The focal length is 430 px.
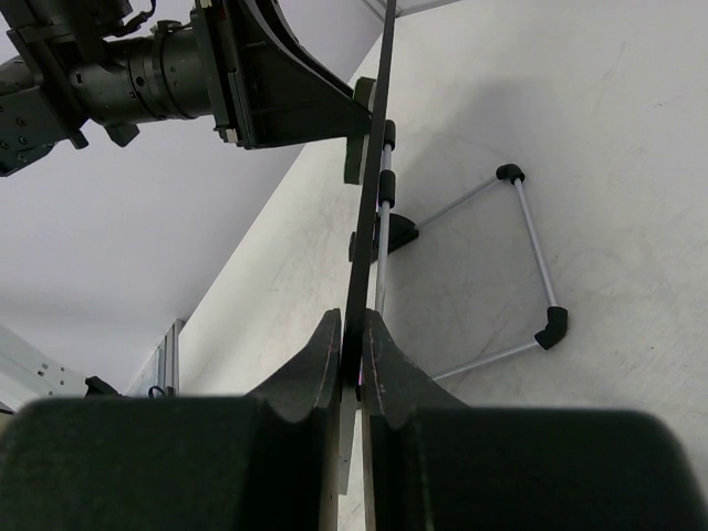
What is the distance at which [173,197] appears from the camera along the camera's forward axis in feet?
2.559

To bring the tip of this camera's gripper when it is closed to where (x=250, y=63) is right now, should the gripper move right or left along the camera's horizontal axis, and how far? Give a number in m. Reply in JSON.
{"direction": "left", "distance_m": 0.064}

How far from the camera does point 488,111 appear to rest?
1.317 feet

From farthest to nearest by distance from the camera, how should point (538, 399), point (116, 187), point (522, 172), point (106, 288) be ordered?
point (106, 288) > point (116, 187) > point (522, 172) > point (538, 399)

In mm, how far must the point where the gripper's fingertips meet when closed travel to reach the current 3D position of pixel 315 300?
336

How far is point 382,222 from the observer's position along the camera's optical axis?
18.1 centimetres

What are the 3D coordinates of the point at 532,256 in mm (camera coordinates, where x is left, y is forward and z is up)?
(-118, 287, 10)

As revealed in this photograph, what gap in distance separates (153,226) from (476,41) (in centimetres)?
61.8

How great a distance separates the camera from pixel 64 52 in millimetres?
286

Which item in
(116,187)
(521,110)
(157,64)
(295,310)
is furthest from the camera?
(116,187)

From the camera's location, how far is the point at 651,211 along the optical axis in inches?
9.41

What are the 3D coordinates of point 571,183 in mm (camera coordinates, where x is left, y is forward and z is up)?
(-146, 290, 60)

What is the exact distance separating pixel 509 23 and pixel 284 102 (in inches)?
11.95

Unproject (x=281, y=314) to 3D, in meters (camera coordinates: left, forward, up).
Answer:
(0.091, 0.532, -0.053)

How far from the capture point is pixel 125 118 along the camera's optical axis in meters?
0.311

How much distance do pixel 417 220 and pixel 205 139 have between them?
515 millimetres

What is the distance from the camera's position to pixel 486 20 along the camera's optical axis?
0.486 m

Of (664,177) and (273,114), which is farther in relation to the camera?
(273,114)

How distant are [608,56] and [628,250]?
172mm

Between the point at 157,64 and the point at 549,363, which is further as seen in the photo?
the point at 157,64

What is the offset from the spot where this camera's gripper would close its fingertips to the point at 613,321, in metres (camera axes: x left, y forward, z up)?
(-0.138, 0.077, -0.009)

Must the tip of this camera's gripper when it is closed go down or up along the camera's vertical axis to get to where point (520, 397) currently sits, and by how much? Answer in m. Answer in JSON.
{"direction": "down", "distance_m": 0.055}

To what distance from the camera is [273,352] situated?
501 mm

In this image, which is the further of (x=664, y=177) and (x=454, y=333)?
(x=454, y=333)

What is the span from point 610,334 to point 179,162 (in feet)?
2.403

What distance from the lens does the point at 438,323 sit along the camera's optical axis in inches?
12.69

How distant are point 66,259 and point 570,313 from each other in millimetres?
817
